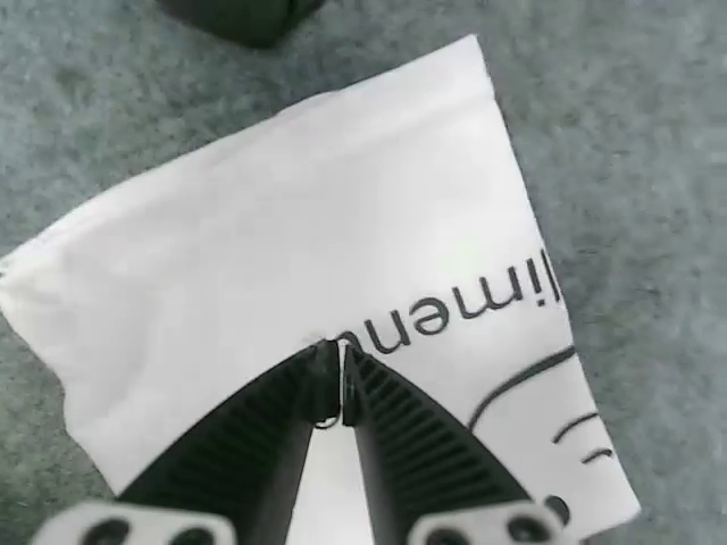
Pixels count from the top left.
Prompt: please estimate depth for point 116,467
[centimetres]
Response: 16 centimetres.

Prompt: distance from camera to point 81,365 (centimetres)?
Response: 15 centimetres.

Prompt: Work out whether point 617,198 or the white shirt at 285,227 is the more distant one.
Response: Point 617,198.

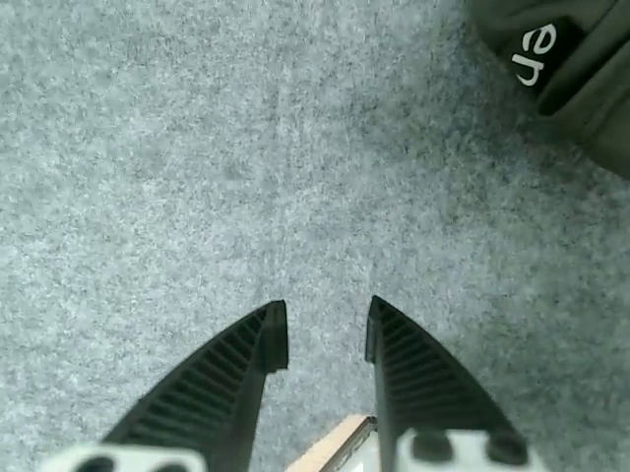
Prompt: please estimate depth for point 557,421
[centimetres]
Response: 21 centimetres.

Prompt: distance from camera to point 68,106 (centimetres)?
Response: 20 centimetres.

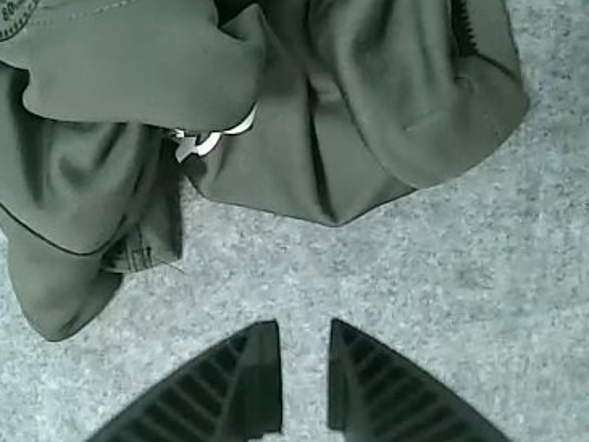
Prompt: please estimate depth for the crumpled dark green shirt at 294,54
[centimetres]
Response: 20 centimetres.

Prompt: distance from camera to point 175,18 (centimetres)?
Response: 17 centimetres.

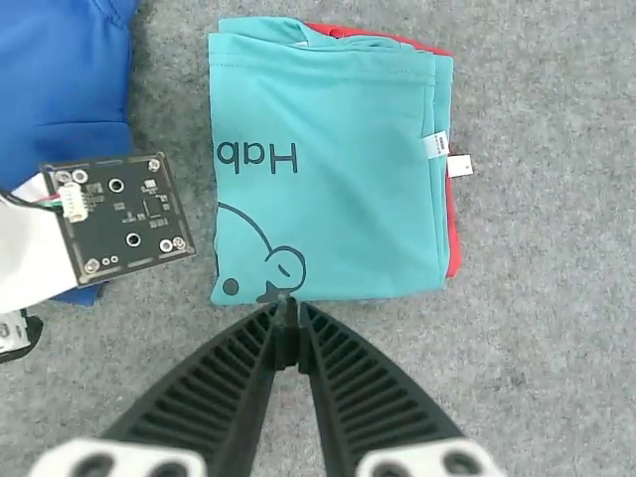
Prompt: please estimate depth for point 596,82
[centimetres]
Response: 37 centimetres.

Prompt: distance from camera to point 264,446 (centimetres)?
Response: 29 centimetres.

